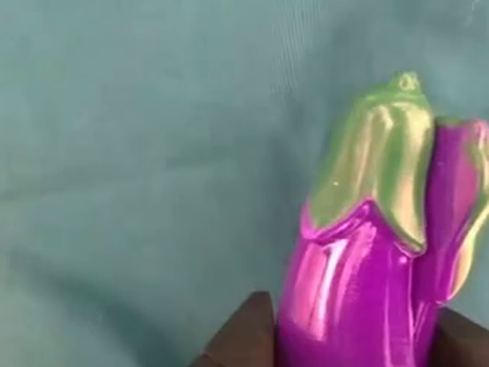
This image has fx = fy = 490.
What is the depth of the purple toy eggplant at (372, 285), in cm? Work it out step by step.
Actual size ≈ 2.6 cm
Edge pixels: (292, 263), (441, 304)
Size in pixels = √((441 - 292)² + (304 - 263)²) = 155 px
Distance from the camera = focal length · actual size / size in pixels = 490 · 2.6 / 155 = 8.2 cm
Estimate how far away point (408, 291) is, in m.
0.081
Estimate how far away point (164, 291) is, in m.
0.136
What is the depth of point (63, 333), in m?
0.144
